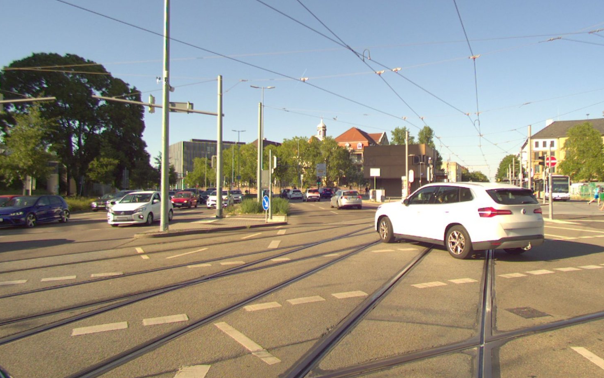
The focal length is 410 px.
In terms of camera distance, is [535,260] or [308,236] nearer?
[535,260]

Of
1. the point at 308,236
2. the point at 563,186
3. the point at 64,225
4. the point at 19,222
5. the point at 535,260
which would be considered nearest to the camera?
the point at 535,260

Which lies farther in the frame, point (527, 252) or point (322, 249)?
point (322, 249)

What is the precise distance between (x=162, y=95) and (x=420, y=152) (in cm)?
4809

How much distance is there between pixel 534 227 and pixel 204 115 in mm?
17637

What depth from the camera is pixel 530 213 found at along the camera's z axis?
24.6ft

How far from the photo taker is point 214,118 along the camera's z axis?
2170 centimetres

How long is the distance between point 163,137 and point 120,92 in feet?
162

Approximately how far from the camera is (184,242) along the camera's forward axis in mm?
12953

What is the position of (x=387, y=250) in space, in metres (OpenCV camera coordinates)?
(2.20, 1.54, 10.45)

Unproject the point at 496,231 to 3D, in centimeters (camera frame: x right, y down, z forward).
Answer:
(375, 79, 766)

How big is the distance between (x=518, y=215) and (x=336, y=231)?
8.93 m

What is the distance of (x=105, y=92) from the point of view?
64681mm

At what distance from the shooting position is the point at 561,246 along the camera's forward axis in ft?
25.3

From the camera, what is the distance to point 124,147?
58.7 m

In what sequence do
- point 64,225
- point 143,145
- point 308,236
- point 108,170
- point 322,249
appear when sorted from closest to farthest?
point 322,249, point 308,236, point 64,225, point 108,170, point 143,145

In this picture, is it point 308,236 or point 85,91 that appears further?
point 85,91

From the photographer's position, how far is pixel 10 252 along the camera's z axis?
1172 centimetres

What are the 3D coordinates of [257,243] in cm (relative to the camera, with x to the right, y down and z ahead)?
(-130, 158, 1260)

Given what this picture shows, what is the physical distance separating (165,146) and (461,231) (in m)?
10.1

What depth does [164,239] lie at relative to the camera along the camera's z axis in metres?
13.3

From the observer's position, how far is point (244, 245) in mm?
12077

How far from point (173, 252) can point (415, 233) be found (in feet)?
20.2
